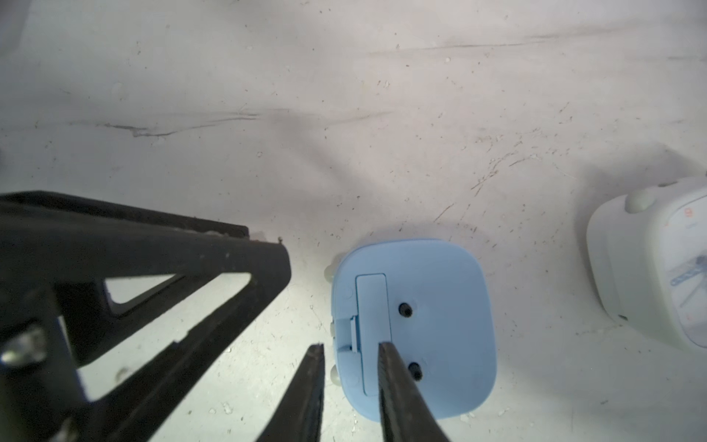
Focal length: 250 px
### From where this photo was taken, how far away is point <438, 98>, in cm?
about 19.5 cm

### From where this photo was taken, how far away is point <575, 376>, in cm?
about 17.1 cm

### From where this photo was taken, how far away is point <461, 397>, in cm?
about 13.2 cm

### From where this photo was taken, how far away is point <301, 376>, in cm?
about 7.6 cm

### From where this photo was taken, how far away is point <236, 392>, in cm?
about 16.5 cm

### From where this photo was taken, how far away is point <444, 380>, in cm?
about 13.2 cm

